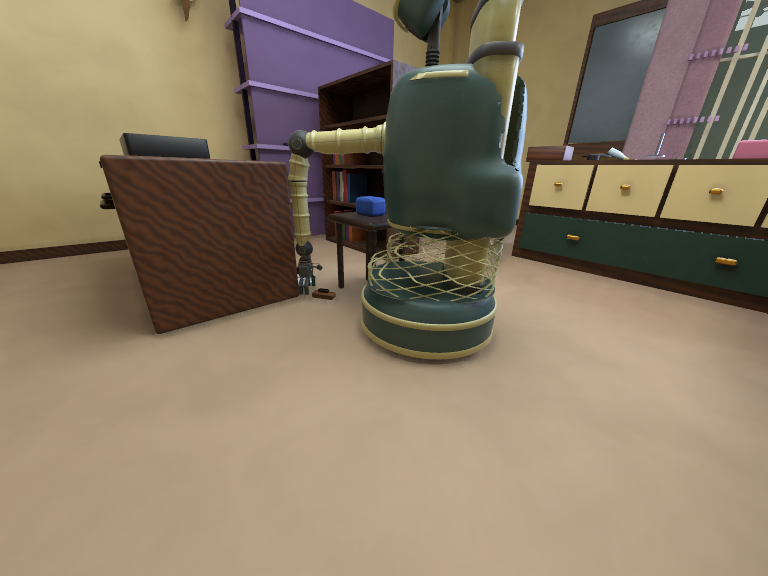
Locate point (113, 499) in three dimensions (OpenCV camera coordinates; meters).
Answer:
(-0.550, 0.430, 0.584)

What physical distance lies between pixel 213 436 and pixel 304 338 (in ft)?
1.564

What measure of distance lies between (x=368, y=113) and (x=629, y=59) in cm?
244.2

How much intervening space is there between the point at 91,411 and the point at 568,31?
15.255ft

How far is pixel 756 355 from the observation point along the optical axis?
3.669 feet

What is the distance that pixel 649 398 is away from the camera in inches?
34.91

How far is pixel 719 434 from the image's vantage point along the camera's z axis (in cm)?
76.8

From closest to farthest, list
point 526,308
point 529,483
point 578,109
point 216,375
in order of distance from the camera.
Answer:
point 529,483 < point 216,375 < point 526,308 < point 578,109

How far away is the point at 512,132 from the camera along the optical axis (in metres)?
0.908

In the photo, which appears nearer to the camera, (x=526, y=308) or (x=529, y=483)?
(x=529, y=483)

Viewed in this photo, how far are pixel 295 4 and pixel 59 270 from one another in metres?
2.504

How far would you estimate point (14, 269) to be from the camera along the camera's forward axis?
5.976 feet

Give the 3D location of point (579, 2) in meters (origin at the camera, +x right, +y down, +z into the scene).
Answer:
(1.972, -2.879, 2.895)

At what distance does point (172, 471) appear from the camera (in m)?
0.640

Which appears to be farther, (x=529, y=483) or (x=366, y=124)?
(x=366, y=124)

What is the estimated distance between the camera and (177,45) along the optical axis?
2.166 m

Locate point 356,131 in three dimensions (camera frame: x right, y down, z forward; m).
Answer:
(-0.116, -0.659, 1.208)

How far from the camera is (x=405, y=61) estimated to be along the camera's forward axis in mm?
3522

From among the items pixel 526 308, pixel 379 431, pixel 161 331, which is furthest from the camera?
pixel 526 308

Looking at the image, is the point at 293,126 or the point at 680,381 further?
the point at 293,126

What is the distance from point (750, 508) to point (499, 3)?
1.311 meters

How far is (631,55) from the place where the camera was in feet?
8.503

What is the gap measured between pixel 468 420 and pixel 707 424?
2.187ft
